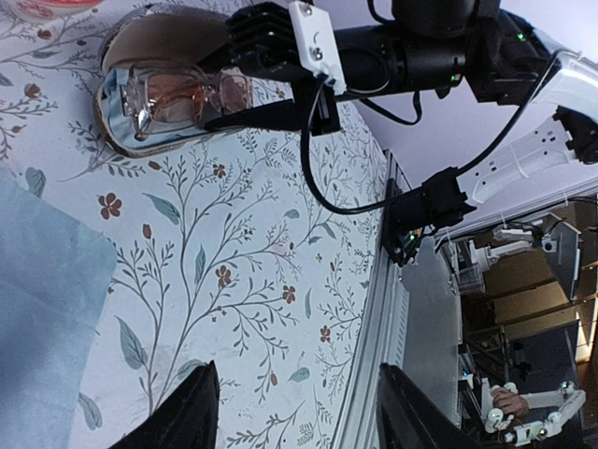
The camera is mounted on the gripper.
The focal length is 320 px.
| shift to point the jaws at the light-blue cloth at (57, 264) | 127 mm to the left; 8 mm up |
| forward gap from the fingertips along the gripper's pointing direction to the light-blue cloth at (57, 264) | 50 mm |
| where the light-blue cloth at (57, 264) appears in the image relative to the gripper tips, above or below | above |
